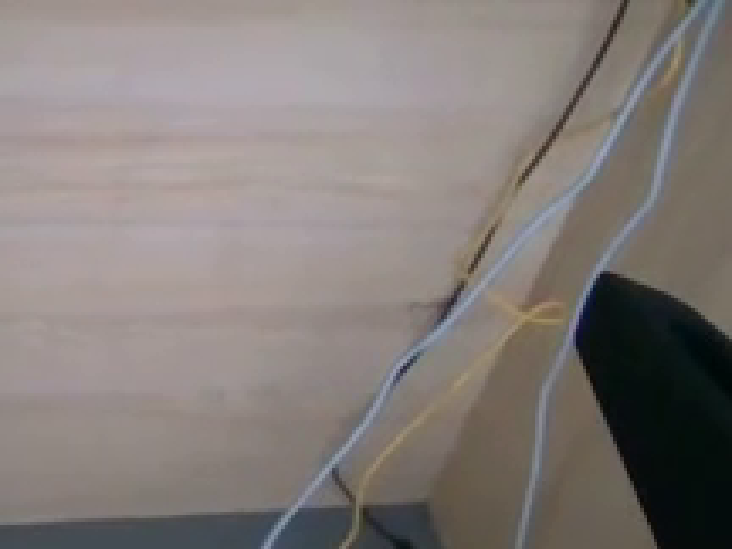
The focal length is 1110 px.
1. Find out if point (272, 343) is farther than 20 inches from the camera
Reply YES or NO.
YES.
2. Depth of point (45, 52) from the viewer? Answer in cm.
78.9 centimetres.
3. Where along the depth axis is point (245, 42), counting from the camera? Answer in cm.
84.4 centimetres.
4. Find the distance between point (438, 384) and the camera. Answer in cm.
116.9 centimetres.
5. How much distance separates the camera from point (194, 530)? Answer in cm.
118.8 centimetres.
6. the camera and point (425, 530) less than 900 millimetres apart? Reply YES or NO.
NO.
